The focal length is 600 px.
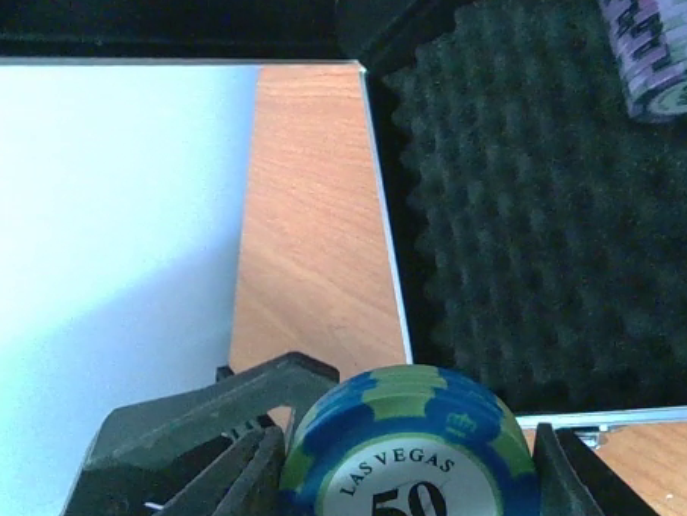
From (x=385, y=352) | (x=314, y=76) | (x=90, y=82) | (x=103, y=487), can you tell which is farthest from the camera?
(x=90, y=82)

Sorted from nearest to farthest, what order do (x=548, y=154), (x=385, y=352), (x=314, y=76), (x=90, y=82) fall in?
1. (x=548, y=154)
2. (x=385, y=352)
3. (x=314, y=76)
4. (x=90, y=82)

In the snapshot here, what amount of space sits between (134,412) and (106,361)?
483 mm

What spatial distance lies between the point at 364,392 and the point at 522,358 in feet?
0.616

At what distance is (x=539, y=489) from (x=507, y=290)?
18.7 cm

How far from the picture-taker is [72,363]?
60.9 cm

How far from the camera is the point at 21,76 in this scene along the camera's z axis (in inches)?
20.56

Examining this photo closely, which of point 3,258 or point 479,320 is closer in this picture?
point 479,320

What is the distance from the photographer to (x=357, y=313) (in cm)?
41.5

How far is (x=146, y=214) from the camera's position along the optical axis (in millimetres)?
602

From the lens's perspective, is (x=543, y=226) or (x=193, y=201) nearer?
(x=543, y=226)

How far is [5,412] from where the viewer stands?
1.944ft

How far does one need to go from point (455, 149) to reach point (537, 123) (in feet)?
0.180

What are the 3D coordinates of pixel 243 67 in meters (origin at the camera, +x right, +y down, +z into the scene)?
(-0.099, -0.191, 0.606)

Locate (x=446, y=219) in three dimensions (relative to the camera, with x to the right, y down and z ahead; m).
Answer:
(0.053, -0.020, 0.303)

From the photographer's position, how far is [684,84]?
0.539ft

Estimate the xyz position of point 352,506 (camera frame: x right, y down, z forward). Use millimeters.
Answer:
(1, 28, 66)

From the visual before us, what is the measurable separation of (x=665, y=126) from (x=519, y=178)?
7.0 cm

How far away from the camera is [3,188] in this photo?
0.540m

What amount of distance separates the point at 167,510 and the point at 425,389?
1.45 inches

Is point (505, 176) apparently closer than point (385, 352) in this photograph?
Yes

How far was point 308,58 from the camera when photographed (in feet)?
1.053

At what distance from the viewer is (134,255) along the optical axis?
1.994ft
